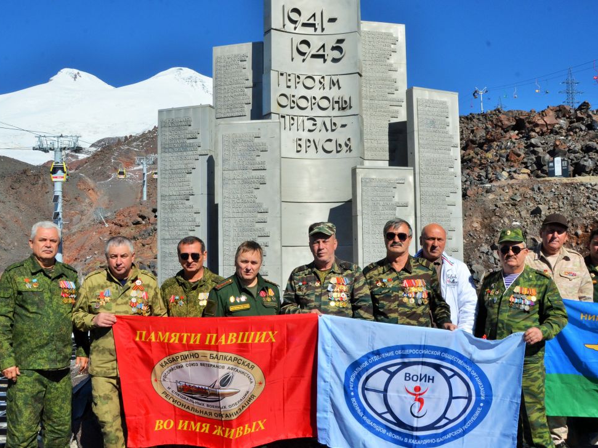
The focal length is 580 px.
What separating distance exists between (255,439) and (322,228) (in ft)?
6.39

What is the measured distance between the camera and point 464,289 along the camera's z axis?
553 centimetres

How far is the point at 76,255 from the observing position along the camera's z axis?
41229 millimetres

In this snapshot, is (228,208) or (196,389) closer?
(196,389)

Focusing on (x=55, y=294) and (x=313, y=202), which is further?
(x=313, y=202)

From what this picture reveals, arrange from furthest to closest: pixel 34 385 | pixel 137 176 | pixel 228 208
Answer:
pixel 137 176 > pixel 228 208 > pixel 34 385

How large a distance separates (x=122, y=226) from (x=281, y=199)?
115 ft

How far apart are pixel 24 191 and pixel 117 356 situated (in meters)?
64.7

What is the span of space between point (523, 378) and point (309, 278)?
2.05m

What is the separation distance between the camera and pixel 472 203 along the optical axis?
94.8ft

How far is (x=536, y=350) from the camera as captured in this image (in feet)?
16.4

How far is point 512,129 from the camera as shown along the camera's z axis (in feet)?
144

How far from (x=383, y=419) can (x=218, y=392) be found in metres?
1.46

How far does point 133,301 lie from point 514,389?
136 inches

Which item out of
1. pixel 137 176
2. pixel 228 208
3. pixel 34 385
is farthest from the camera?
pixel 137 176

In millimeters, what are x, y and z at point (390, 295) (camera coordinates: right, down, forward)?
(838, 654, 5326)

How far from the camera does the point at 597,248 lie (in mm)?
6245

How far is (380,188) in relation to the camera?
10.2 metres

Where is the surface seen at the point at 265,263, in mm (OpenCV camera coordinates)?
(-575, 675, 10009)

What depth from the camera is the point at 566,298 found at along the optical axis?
19.2 ft

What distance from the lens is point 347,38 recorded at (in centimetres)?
1083

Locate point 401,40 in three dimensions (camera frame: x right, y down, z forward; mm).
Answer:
(2021, -3622, 11448)

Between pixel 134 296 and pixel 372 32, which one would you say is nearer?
pixel 134 296
